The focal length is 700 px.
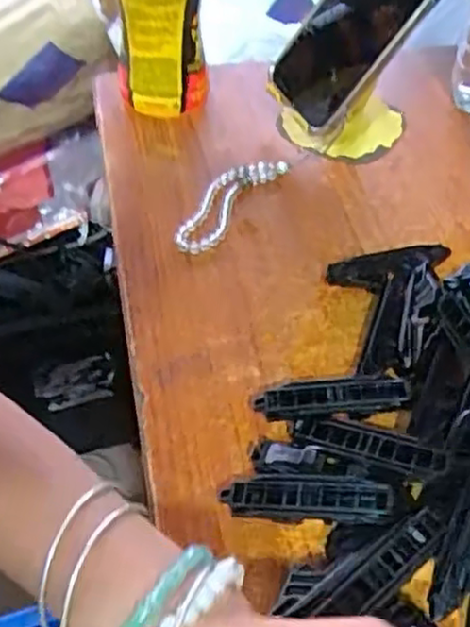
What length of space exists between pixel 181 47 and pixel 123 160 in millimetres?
93

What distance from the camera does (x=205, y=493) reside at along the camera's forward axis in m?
0.344

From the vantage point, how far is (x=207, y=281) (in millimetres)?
435

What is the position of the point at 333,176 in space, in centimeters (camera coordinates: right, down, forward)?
(7.1, -9.9, 49.6)

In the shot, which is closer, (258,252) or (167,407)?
(167,407)

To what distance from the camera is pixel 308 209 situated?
18.67 inches

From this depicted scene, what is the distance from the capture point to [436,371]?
0.369 meters

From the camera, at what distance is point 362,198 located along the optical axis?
18.96 inches

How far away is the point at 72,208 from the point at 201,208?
0.366 meters

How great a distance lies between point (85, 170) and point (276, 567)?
74.2 centimetres

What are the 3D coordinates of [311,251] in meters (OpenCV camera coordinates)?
(0.050, -0.040, 0.445)

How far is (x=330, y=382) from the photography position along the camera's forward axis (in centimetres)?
36.2

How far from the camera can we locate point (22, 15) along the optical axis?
0.716 m

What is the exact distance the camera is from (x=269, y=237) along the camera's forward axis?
1.499 feet

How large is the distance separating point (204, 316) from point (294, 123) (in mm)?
190

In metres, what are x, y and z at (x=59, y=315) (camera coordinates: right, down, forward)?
(-0.197, 0.002, 0.800)

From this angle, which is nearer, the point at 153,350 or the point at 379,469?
the point at 379,469

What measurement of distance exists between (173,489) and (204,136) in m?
0.278

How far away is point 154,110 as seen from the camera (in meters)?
0.534

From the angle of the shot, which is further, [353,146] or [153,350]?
[353,146]

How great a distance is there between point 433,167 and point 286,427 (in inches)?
10.21

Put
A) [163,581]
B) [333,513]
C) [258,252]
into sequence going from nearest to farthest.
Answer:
1. [163,581]
2. [333,513]
3. [258,252]

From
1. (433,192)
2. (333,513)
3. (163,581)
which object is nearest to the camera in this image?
(163,581)
